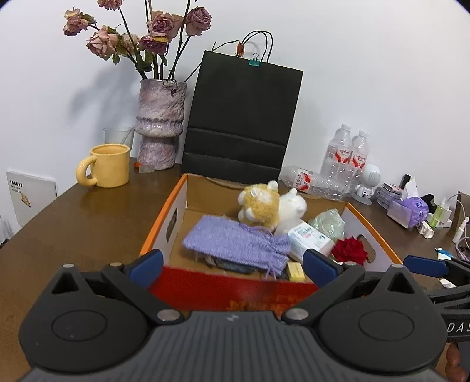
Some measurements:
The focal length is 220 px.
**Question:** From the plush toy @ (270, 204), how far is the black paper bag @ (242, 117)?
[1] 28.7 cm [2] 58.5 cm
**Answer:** 1

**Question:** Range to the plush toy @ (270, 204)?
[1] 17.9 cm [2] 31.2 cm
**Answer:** 2

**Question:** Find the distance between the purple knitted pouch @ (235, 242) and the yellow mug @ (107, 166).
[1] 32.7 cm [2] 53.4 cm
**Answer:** 1

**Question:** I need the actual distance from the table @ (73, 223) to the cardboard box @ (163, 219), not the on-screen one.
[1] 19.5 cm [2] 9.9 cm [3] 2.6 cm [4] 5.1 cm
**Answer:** 1

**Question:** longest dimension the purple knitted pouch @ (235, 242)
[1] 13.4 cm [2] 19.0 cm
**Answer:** 1

